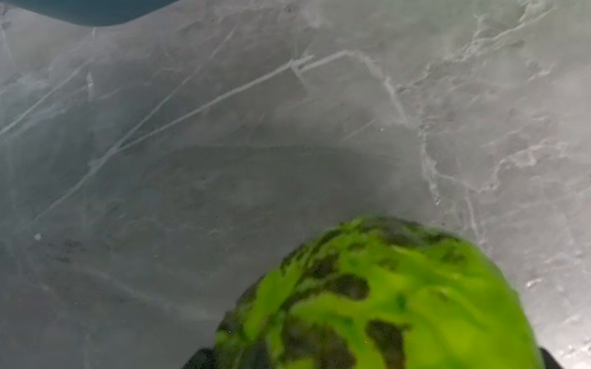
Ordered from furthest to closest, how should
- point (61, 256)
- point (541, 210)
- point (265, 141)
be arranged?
1. point (61, 256)
2. point (265, 141)
3. point (541, 210)

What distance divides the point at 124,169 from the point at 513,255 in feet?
0.496

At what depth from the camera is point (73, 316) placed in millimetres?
197

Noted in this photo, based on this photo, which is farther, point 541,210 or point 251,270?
point 251,270

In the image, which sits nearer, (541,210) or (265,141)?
(541,210)

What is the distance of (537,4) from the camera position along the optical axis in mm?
136

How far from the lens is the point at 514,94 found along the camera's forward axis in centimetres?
14.0

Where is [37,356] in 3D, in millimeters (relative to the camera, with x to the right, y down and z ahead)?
(-97, 61, 202)

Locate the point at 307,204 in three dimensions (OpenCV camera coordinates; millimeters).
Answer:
(6, 6, 165)

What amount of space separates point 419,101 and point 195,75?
89mm

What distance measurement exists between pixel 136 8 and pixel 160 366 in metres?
0.127

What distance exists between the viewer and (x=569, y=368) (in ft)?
0.449

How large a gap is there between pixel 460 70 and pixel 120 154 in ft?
0.448

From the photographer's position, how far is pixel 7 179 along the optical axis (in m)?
0.207

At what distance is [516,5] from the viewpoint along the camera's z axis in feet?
0.453

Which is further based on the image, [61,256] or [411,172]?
[61,256]

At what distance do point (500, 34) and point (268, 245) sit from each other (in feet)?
0.367

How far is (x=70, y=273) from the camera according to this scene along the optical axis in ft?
0.648

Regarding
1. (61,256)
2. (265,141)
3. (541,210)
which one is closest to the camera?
(541,210)

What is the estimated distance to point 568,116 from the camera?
134 mm

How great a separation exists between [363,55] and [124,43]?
99 mm

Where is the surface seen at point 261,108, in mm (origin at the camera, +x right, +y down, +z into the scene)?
(-12, -28, 170)

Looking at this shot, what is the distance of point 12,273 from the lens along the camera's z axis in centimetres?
20.6
